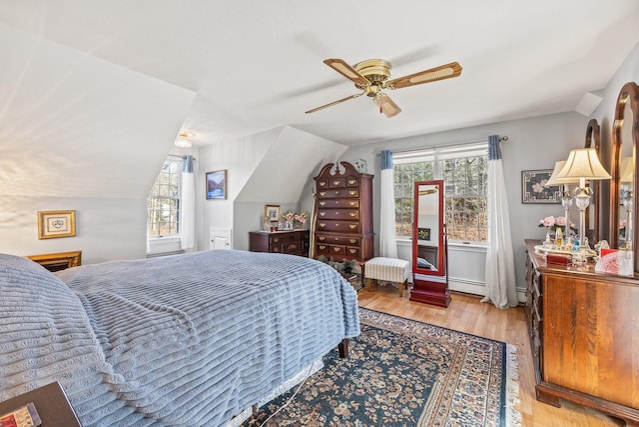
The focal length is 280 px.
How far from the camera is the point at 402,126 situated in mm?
3932

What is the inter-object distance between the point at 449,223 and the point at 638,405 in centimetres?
286

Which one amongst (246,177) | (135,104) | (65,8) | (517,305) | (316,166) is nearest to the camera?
(65,8)

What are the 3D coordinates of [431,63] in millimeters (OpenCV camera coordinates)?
(909, -1212, 2232)

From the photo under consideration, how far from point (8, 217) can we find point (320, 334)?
343cm

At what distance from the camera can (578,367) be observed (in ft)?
5.74

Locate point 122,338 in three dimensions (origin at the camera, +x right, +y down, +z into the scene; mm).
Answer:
(-787, 498, 1101)

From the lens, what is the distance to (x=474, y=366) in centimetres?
224

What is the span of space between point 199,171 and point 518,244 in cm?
527

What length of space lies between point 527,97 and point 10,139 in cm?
501

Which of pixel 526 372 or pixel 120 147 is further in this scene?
pixel 120 147

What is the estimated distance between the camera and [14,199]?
288 cm

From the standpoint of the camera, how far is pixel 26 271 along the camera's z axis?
4.17ft

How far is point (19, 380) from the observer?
0.76 metres

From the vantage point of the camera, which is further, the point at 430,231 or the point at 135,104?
the point at 430,231

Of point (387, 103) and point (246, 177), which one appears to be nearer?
point (387, 103)

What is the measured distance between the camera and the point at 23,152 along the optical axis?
2.61 meters

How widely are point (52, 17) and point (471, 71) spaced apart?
2.99 meters

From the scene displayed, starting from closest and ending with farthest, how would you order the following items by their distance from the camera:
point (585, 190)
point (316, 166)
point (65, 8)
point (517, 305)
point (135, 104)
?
point (65, 8) → point (585, 190) → point (135, 104) → point (517, 305) → point (316, 166)

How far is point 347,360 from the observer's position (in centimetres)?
233

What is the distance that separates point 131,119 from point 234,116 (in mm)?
1097

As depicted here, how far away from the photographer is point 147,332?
116 cm

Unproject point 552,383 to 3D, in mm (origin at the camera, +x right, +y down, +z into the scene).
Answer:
(1544, 1124, 1827)
